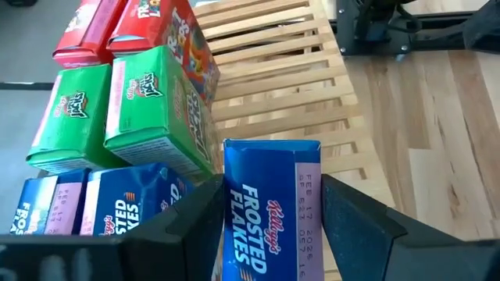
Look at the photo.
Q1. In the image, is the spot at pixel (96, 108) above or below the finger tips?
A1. Above.

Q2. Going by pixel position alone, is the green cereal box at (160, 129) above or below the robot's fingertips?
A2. Above.

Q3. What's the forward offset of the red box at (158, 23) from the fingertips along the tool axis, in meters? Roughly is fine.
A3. Approximately 0.11 m.

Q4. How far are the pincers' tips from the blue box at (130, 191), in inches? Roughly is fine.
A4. Approximately 3 in.

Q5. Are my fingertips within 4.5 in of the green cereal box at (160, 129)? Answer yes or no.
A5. Yes.

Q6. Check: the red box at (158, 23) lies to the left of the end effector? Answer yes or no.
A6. Yes.

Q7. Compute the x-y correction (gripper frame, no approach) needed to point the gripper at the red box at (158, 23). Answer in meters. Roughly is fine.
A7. 0.08 m to the left; 0.08 m up.

